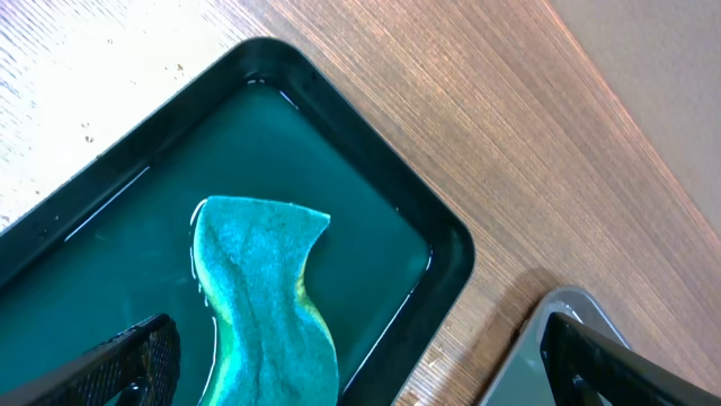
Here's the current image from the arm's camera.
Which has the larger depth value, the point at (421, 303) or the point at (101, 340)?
The point at (421, 303)
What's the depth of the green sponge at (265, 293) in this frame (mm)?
About 184 mm
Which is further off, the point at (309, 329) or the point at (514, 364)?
The point at (514, 364)
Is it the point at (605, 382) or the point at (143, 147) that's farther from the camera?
The point at (143, 147)
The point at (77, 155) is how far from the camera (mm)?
About 187 mm
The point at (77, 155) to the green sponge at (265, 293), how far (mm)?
About 121 mm
